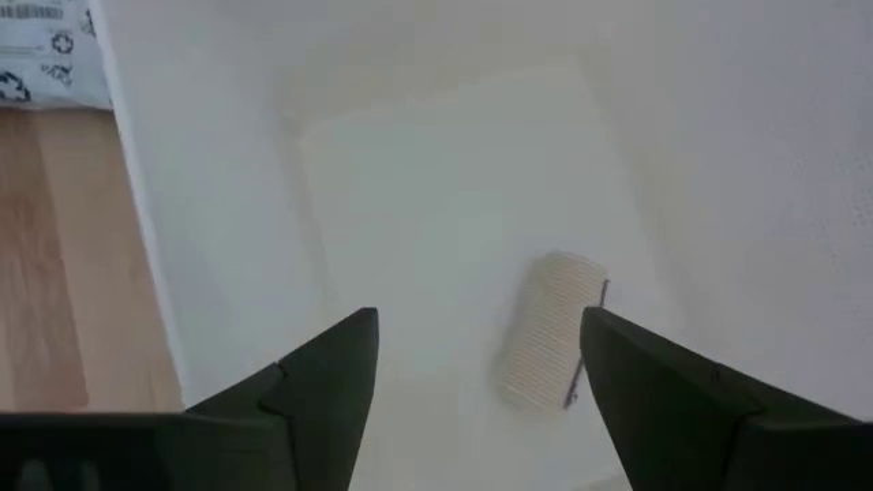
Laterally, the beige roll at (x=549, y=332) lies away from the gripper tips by 66 mm to the right.
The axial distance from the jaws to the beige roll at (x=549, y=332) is 171 mm.
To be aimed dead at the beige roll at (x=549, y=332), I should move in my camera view down.
